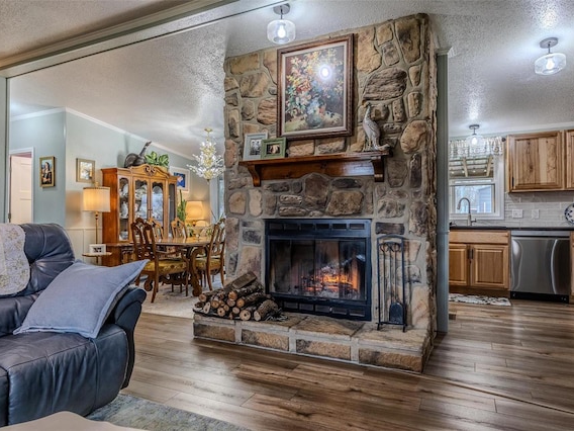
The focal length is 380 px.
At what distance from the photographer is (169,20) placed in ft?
8.95

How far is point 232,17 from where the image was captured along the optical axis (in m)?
2.88

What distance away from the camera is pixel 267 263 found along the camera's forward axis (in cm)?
336

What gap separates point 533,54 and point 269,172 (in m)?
2.52

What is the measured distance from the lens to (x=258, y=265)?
339cm

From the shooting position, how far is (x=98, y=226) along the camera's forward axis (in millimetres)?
5878

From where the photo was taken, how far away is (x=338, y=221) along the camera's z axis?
310 centimetres

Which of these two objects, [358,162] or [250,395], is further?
[358,162]

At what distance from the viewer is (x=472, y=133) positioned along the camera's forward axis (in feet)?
18.4

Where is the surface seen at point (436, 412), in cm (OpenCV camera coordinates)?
(77, 101, 196)

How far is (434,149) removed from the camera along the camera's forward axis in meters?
3.21

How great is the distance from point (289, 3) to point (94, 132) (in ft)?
14.4

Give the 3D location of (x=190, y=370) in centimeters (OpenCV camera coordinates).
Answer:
(-63, 101, 246)

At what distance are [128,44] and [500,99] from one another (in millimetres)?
3962

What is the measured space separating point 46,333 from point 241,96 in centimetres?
251

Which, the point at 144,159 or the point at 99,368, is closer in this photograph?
the point at 99,368

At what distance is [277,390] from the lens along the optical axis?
219 cm

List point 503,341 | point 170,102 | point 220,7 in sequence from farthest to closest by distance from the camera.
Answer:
point 170,102, point 503,341, point 220,7

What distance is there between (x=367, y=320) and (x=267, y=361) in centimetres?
87

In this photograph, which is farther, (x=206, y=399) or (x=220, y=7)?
(x=220, y=7)

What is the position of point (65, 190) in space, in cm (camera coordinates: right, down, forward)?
(-321, -36, 541)

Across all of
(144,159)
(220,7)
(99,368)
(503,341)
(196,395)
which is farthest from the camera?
(144,159)

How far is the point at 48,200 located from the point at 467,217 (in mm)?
6317
